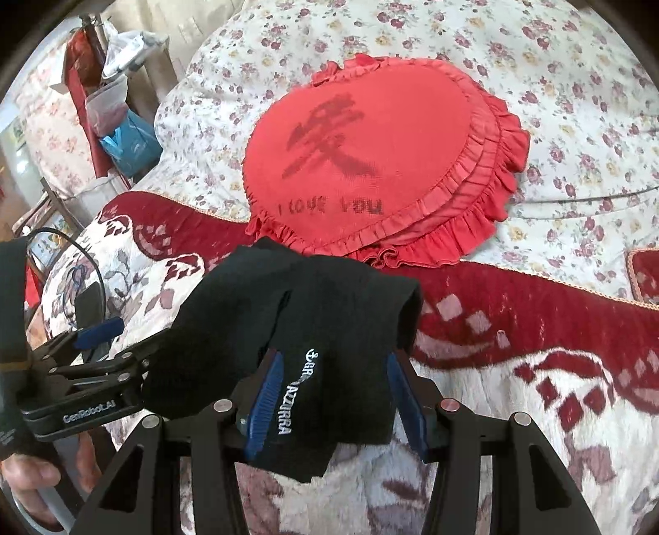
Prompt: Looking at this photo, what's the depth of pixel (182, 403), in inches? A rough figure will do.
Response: Looks like 6 inches.

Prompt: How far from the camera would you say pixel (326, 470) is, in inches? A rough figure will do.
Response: Somewhere near 5 inches.

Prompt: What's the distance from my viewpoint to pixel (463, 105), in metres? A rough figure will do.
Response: The depth is 0.23 metres.

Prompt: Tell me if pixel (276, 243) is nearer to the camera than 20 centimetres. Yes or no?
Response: No.

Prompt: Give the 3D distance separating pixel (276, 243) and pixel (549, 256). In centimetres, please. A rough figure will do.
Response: ~38 centimetres

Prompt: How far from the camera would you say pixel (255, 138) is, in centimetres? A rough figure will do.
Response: Looks like 37 centimetres.

